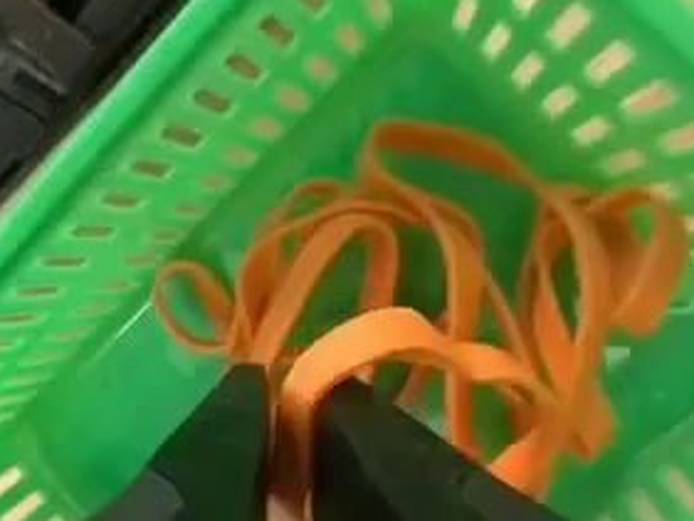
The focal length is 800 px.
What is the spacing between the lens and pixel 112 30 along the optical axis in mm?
136

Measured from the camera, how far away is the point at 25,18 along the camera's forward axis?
0.132 metres

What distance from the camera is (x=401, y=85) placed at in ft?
0.492

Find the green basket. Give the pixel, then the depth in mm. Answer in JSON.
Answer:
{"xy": [169, 161], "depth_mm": 122}

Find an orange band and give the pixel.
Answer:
(361, 349)

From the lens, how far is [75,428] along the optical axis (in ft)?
0.547

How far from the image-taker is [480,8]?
0.405ft

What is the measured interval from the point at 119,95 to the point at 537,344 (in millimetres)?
79

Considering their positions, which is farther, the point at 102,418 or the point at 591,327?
the point at 102,418

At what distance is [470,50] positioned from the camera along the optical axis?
14.1 centimetres

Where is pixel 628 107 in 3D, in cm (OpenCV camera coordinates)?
(3.7, -2.1, 11.4)

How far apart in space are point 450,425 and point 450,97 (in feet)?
0.192

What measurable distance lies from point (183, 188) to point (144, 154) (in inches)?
0.85

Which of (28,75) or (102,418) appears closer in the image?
(28,75)

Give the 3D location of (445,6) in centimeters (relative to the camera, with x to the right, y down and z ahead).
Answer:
(1.5, -4.1, 13.4)

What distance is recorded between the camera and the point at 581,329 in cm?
13.2

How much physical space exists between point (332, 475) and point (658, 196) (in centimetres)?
7.4

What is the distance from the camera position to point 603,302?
0.132m
